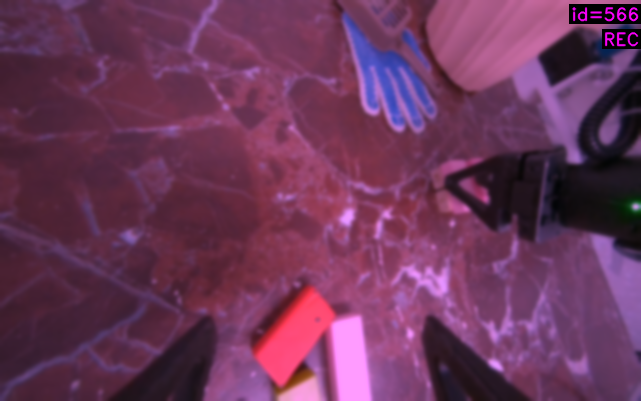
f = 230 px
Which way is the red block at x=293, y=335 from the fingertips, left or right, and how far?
1.8 cm to the left
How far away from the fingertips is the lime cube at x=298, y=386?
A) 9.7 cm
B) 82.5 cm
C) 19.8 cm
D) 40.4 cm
A
